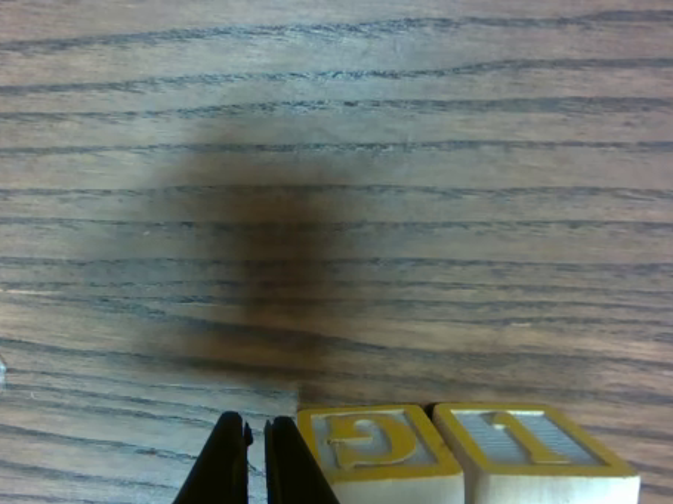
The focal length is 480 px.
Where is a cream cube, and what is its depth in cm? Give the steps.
Location: (548, 482)
Edges: (463, 467), (630, 467)
Span in the image = 630 - 463 = 167 px
True span ≈ 3.0 cm
Distance from the camera = focal length * true span / span in the image = 480 * 3.0 / 167 = 8.6 cm
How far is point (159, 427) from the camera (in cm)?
11.7
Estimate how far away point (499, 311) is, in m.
0.11
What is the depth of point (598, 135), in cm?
10.6
